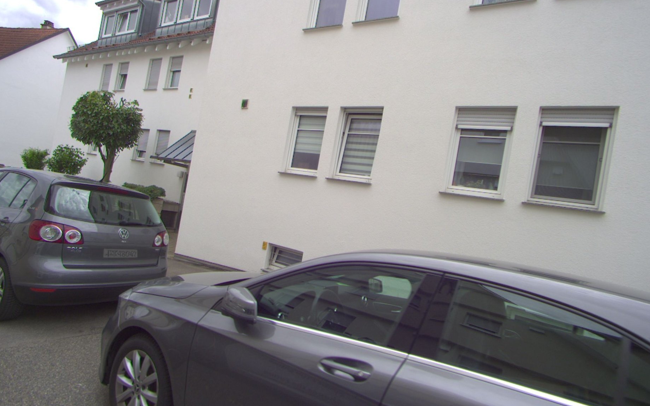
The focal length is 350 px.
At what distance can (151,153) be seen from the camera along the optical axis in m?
13.4

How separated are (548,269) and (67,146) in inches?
653

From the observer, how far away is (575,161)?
15.5ft

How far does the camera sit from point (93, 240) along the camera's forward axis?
367cm

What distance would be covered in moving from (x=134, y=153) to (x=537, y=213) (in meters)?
14.2

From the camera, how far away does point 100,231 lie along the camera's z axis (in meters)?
3.74

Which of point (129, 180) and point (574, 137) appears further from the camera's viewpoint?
point (129, 180)

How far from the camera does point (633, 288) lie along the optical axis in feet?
13.4

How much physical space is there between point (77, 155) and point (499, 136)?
15605mm

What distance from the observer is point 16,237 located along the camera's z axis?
11.4ft

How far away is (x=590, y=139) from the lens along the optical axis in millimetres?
4638

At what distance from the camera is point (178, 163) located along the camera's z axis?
1246 cm

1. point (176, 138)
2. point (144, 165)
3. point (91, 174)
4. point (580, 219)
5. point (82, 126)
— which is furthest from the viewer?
point (91, 174)

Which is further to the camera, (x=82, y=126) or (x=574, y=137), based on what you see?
(x=82, y=126)

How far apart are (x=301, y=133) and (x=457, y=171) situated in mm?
3103

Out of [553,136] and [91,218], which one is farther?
[553,136]

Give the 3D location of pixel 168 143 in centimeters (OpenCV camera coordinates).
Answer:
(-579, -211, 1297)

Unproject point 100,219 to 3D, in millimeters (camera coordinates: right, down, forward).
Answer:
(-2705, 192, 4210)

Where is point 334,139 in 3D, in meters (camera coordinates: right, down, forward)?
(0.17, -1.11, 6.37)

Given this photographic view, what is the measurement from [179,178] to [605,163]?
1179 cm

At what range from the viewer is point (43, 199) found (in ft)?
12.0

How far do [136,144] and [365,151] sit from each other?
11.3m

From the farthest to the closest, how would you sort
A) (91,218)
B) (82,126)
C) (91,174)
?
1. (91,174)
2. (82,126)
3. (91,218)
